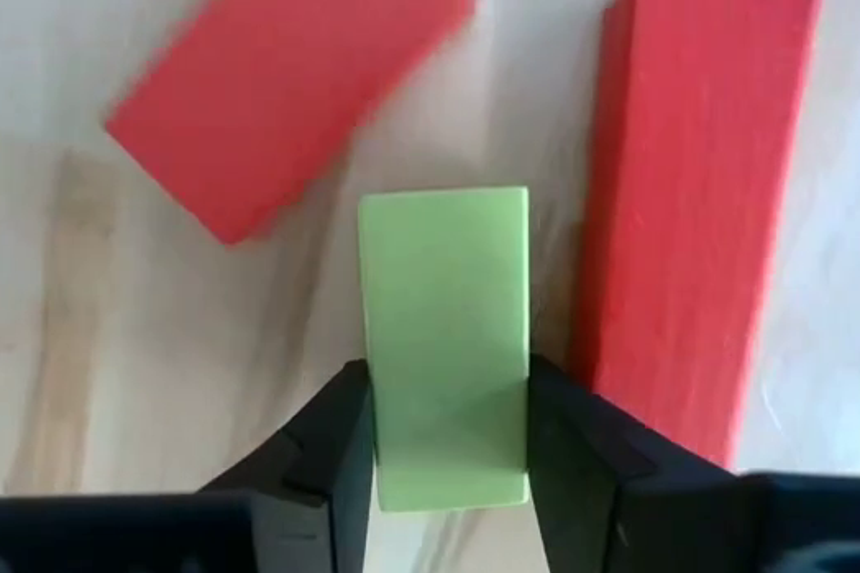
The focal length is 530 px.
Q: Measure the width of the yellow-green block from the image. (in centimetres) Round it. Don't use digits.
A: Three centimetres
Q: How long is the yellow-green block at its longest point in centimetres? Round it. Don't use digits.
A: Six centimetres
